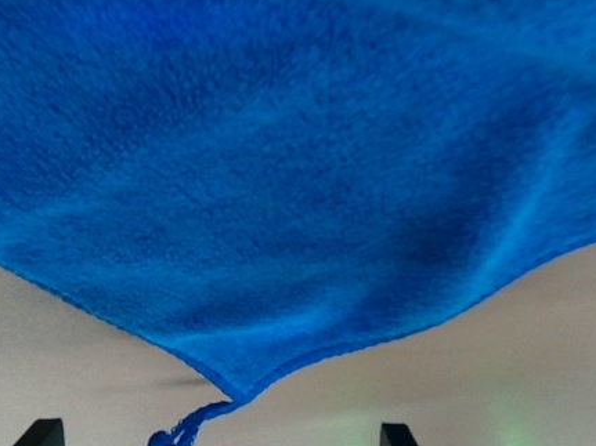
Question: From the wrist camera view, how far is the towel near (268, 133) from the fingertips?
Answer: It's 97 millimeters.

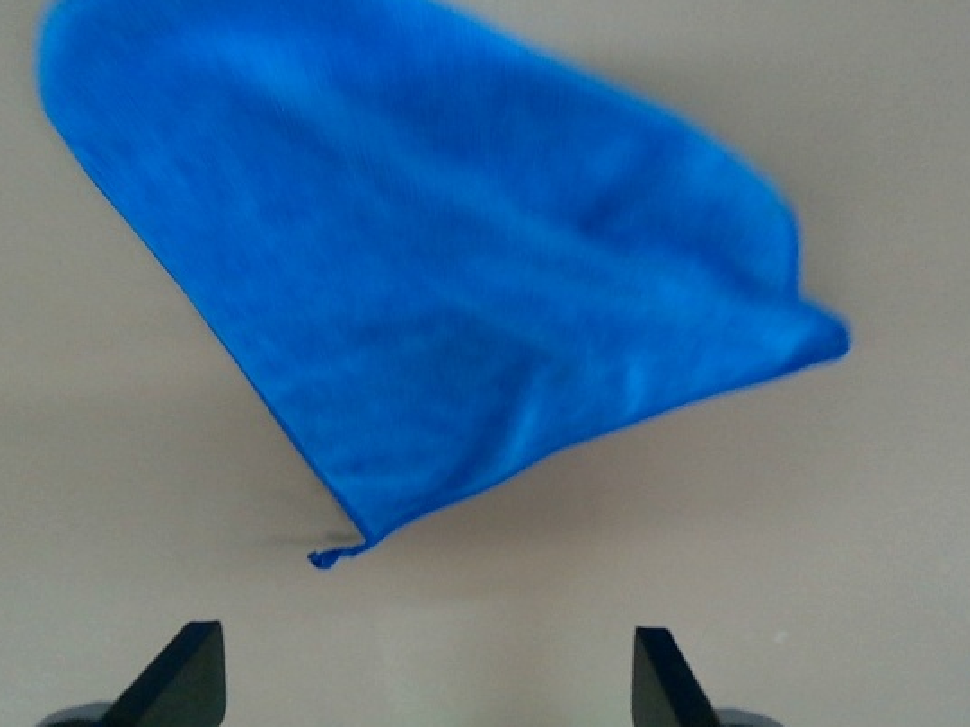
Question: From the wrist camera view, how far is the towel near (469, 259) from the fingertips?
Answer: It's 204 millimeters.

